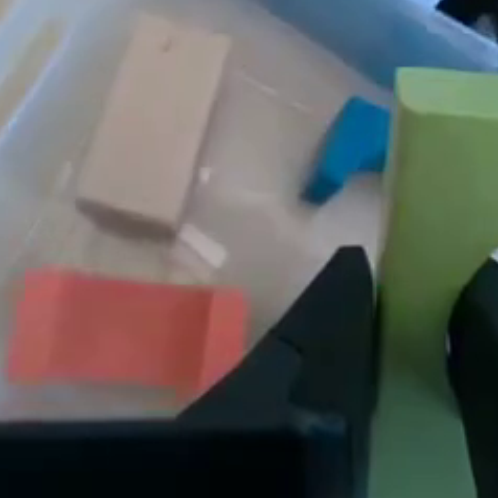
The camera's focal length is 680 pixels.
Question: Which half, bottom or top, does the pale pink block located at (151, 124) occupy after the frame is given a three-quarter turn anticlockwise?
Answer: top

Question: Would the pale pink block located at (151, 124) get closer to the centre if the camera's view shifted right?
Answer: no

